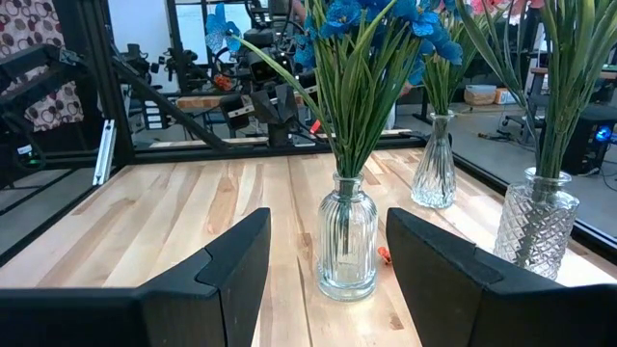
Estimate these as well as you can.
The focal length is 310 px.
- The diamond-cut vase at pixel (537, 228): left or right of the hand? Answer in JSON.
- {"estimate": "right"}
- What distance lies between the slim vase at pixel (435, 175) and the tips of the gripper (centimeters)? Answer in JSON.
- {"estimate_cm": 42.6}
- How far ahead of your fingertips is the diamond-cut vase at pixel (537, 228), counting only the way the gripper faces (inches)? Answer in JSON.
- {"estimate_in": 5.6}
